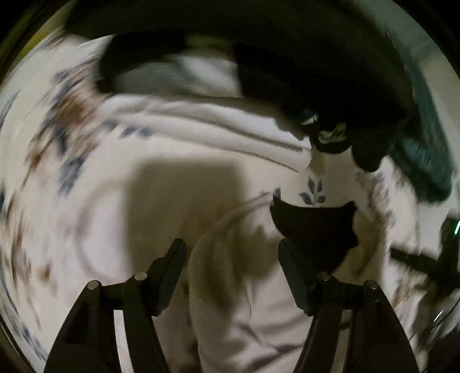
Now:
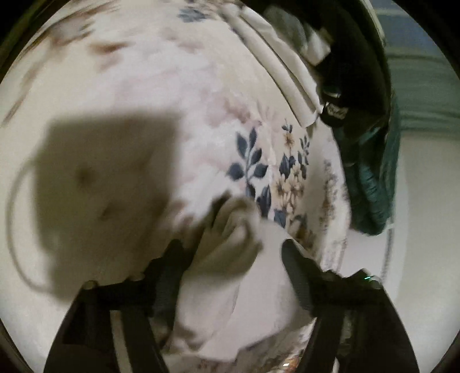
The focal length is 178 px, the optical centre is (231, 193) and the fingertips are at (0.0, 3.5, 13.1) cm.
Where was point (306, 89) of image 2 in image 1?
[264, 135]
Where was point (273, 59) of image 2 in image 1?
[192, 126]
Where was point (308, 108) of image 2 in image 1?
[290, 151]
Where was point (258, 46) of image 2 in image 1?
[168, 124]
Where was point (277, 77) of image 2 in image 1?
[218, 141]
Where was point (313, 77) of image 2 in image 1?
[259, 113]
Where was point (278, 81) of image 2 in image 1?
[226, 145]
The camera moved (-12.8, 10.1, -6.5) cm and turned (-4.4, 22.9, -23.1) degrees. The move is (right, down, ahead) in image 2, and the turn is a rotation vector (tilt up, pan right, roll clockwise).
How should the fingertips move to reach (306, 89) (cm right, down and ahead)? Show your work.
Same point in image 1: (264, 135)
Lens distortion: too large to triangulate
Depth ~ 22.4 cm
Right of the camera ~ 11.8 cm
Down from the camera ~ -16.3 cm
Offset = (right, down, depth) - fingertips = (11.8, -16.3, 22.4) - (0.0, 3.5, 13.1) = (11.8, -19.8, 9.3) cm
If I closed now, would that point be between the fingertips? no
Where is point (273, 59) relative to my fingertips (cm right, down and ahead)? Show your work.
Same point in image 1: (192, 126)
Lens distortion: too large to triangulate
Depth ~ 19.6 cm
Right of the camera ~ 6.1 cm
Down from the camera ~ -19.4 cm
Offset = (right, down, depth) - fingertips = (6.1, -19.4, 19.6) - (0.0, 3.5, 13.1) = (6.1, -22.9, 6.5) cm
If I closed now, would that point be between the fingertips? no
